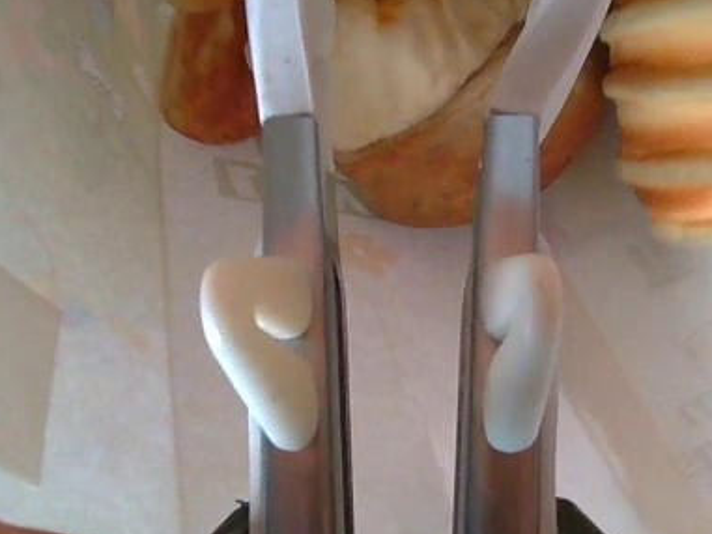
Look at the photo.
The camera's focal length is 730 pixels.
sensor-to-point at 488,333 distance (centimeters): 8
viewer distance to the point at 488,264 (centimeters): 8
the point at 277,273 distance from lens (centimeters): 8
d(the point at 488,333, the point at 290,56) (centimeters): 4
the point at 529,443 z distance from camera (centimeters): 8
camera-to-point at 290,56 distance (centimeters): 9
